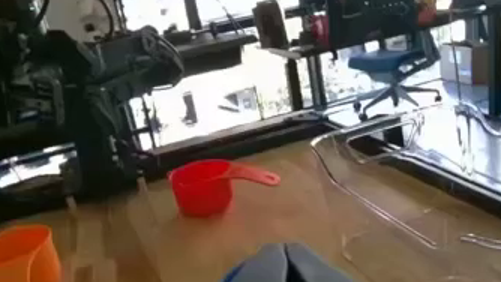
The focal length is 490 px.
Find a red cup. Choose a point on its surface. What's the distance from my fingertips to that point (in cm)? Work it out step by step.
Where the fingertips would meet: at (288, 261), depth ≈ 10.9 cm
Red cup: at (200, 182), depth ≈ 58.5 cm
Ahead = object depth - fingertip depth = 58.5 - 10.9 = 47.6 cm
Right of the fingertips ≈ -5.9 cm
Down from the fingertips ≈ -1.4 cm
Straight-line distance = √(ahead² + right² + down²) = √(47.6² + (-5.9)² + (-1.4)²) = 48.0 cm
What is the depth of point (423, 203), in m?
0.525
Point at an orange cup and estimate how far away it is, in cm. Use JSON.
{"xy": [11, 261], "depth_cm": 45.7}
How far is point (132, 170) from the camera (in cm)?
75.0
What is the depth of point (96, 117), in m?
0.702
